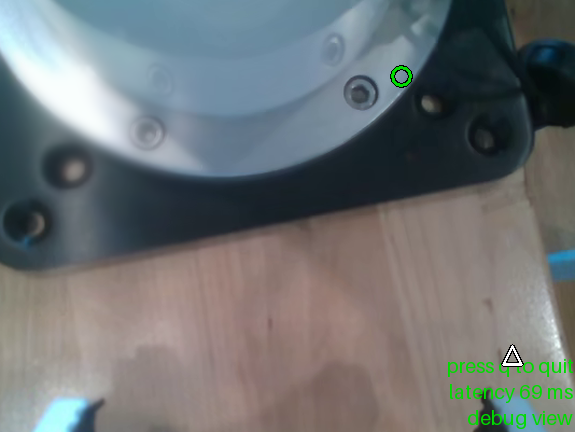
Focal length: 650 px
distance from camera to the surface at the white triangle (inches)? Depth: 6.8 inches.
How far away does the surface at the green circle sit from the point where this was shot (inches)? About 6.3 inches from the camera.
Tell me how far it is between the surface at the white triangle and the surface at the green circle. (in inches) Looks like 3.1 inches.
